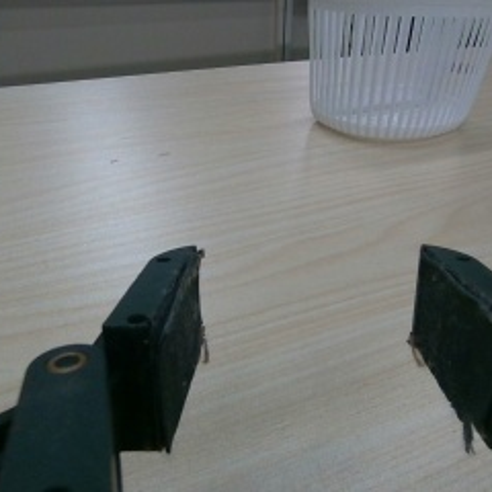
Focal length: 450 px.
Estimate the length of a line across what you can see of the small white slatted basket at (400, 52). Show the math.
Real span ≈ 11.9 cm
Edges: (310, 69), (484, 69)
Span in the image = 484 - 310 = 174 px
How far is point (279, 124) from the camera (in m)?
0.35
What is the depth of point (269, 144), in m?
0.32
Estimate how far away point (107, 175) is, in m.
0.27
